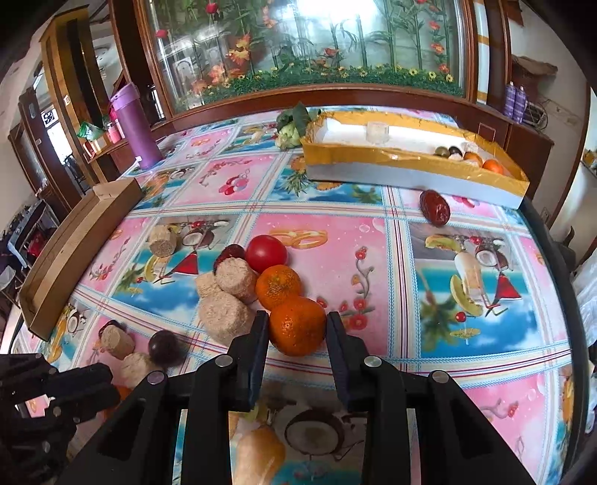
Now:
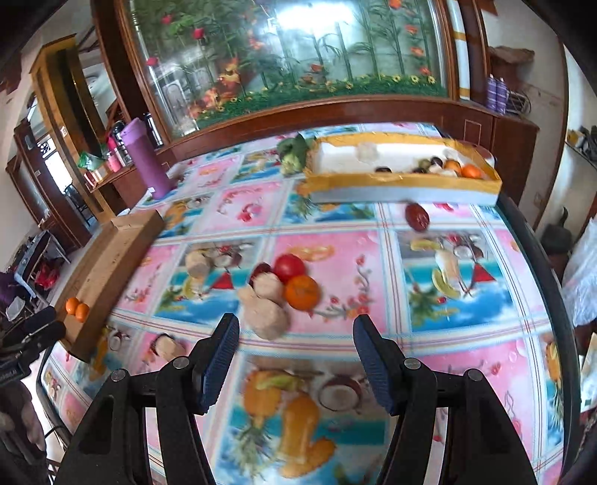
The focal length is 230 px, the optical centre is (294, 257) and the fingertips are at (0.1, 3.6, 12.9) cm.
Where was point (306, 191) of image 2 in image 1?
[303, 166]
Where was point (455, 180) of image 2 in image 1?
[478, 171]
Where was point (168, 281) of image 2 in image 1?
[132, 258]
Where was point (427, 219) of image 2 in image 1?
[448, 211]
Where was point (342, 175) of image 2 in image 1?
[346, 147]
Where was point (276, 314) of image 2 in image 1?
[238, 314]
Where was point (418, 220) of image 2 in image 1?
[436, 211]
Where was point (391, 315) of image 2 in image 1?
[396, 331]
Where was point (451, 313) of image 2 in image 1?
[470, 335]
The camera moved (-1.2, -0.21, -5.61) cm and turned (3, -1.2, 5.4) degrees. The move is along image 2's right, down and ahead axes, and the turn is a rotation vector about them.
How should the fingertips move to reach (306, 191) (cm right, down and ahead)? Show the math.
In image 1: (303, 166)
Lens distortion: too large to triangulate
Estimated depth ≈ 35.0 cm
Right of the camera ≈ 1.9 cm
Down from the camera ≈ -10.3 cm
Offset = (right, down, depth) − fingertips = (1.9, -10.3, 35.0) − (0.1, 3.6, 12.9) = (1.8, -13.9, 22.1) cm
Between the fingers? no
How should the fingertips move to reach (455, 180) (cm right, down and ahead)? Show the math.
In image 1: (478, 171)
Lens distortion: too large to triangulate
Estimated depth ≈ 23.1 cm
Right of the camera ≈ 20.7 cm
Down from the camera ≈ -10.0 cm
Offset = (right, down, depth) − fingertips = (20.7, -10.0, 23.1) − (0.1, 3.6, 12.9) = (20.6, -13.6, 10.2) cm
Between the fingers? no
